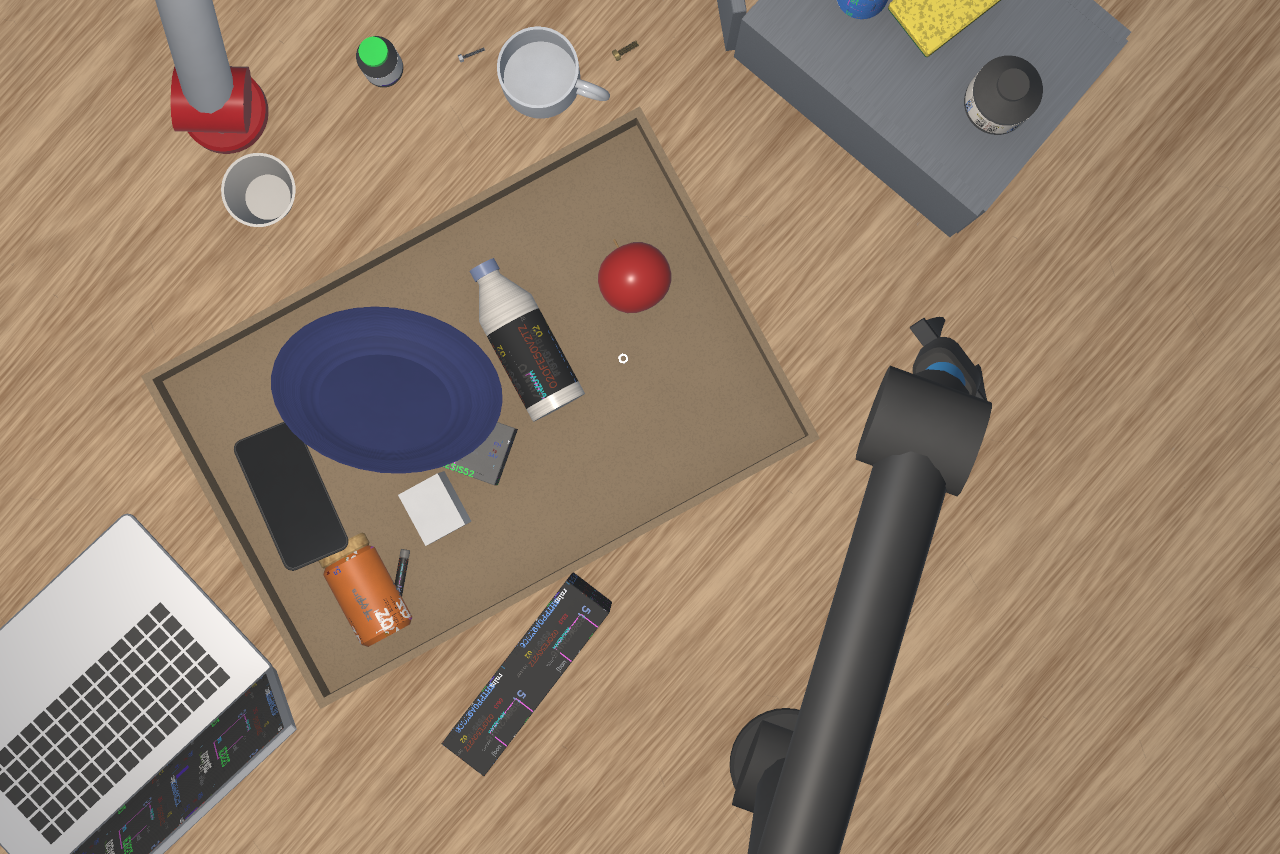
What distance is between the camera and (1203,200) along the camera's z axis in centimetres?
341.5

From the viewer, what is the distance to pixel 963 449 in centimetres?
287.6

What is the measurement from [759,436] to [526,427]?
0.25 metres

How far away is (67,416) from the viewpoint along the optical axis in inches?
134.36

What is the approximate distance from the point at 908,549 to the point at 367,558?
2.343ft

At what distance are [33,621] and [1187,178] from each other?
1.33m

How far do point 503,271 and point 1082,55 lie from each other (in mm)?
679

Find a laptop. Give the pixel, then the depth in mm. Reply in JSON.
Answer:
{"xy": [126, 704], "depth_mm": 3396}

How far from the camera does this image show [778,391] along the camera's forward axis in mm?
3409

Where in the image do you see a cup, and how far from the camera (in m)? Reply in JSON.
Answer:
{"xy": [258, 190], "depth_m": 3.412}

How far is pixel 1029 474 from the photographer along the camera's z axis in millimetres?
3410

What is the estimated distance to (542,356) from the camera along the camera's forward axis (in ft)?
10.98

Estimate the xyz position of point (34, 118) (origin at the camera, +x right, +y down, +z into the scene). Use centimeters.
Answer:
(-65.5, -33.4, 341.8)

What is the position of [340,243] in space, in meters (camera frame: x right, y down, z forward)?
(-0.324, -0.198, 3.415)

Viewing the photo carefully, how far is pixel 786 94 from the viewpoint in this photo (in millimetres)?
3372

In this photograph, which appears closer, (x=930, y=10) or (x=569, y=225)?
(x=930, y=10)

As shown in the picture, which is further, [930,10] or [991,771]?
[991,771]

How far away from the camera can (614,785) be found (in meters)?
3.41
